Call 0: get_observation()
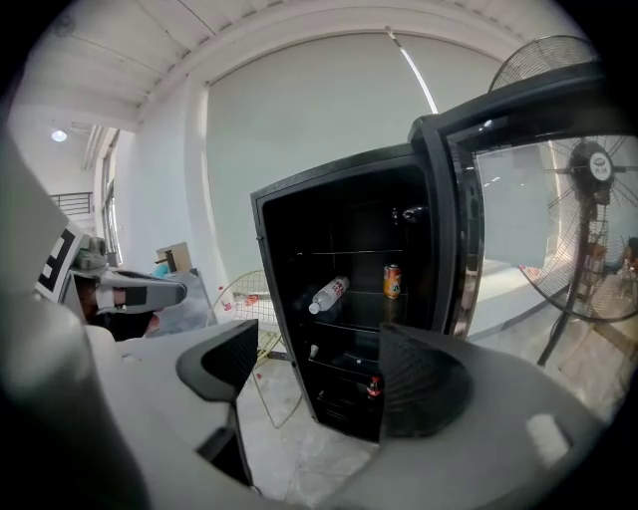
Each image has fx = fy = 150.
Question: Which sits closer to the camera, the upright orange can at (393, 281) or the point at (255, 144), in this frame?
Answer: The upright orange can at (393, 281), I think.

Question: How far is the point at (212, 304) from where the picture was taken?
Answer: I'd estimate 100.6 cm.

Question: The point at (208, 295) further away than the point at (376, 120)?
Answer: Yes

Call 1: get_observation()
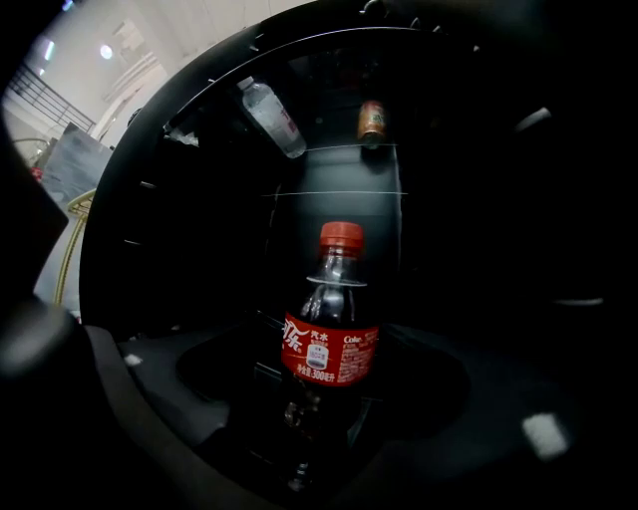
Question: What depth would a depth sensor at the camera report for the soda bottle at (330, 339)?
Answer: About 6.5 cm.

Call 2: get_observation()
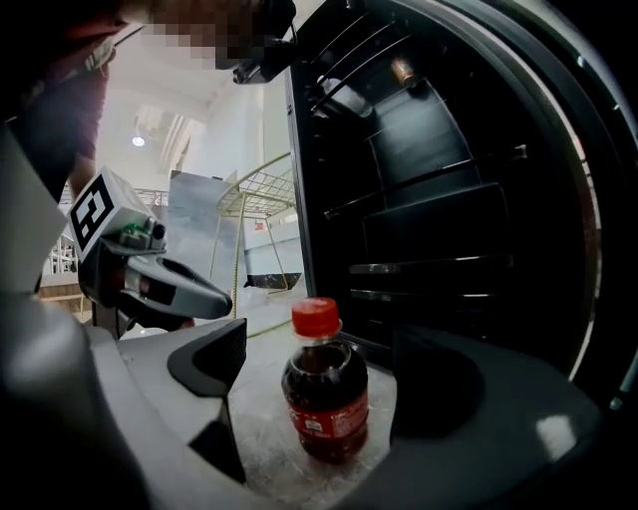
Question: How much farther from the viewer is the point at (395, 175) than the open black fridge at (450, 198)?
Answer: 20.6 cm more distance.

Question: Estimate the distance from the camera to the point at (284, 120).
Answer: Somewhere near 113.4 cm.

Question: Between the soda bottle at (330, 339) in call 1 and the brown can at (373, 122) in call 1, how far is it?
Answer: The distance is about 38.3 cm.

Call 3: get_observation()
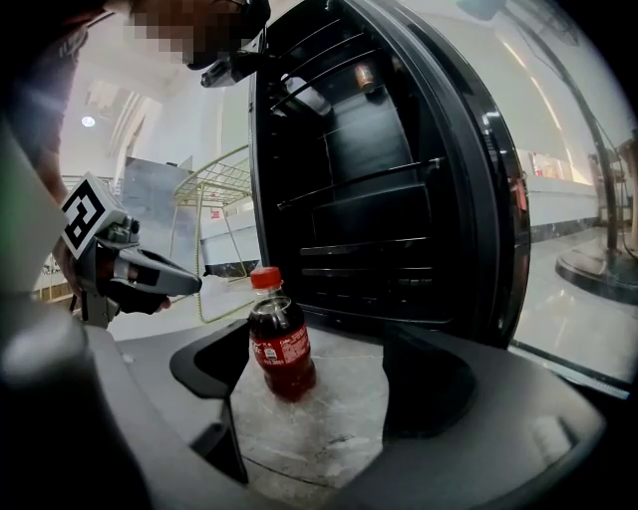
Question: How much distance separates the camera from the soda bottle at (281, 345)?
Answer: That's 11.9 cm.

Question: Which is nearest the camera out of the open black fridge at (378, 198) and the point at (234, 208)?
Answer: That's the open black fridge at (378, 198).

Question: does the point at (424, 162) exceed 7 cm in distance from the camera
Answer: Yes

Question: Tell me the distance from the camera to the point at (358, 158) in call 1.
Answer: I'd estimate 31.6 cm.

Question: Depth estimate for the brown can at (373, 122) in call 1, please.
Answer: Close to 25.3 cm.

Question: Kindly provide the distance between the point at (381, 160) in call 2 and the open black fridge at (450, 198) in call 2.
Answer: It comes to 31.0 cm.

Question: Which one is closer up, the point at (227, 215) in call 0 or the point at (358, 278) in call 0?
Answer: The nearer one is the point at (358, 278) in call 0.

